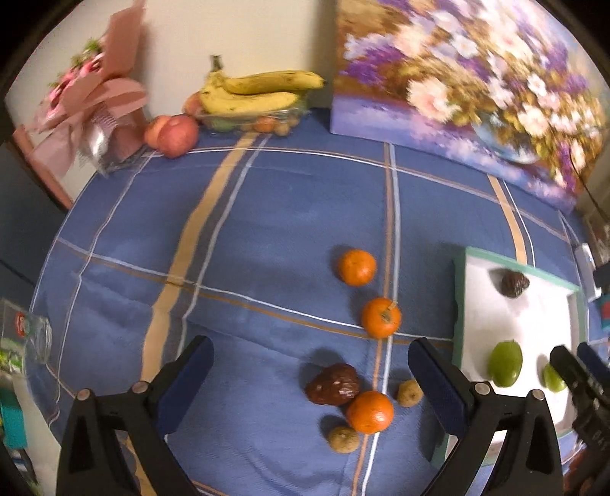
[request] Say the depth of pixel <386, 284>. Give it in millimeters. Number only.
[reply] 220
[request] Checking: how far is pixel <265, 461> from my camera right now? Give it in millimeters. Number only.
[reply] 151
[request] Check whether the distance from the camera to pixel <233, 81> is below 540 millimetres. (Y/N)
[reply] Y
